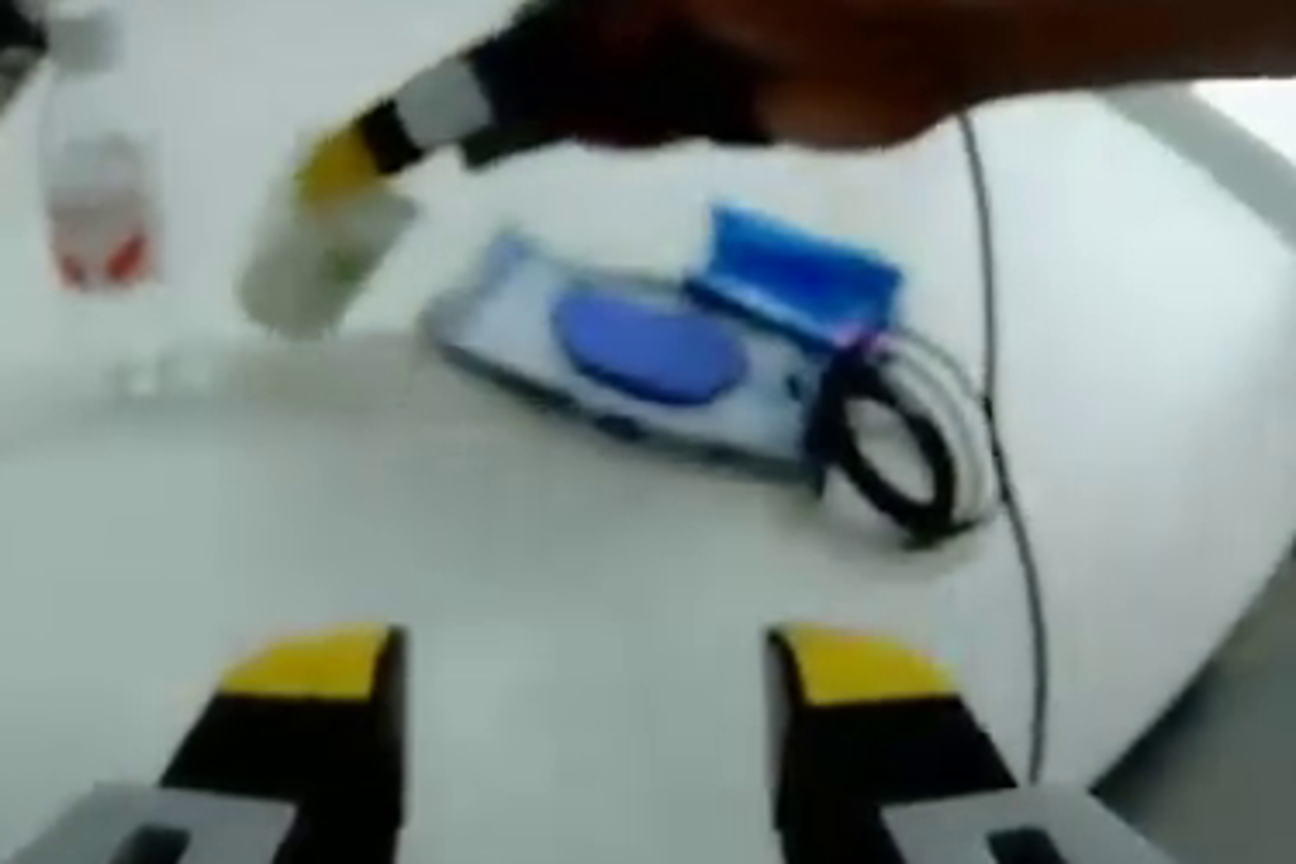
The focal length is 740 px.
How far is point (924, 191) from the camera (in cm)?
68.6
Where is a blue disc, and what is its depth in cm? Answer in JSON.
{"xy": [654, 347], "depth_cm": 38.0}
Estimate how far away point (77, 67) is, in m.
0.211
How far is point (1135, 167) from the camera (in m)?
1.146
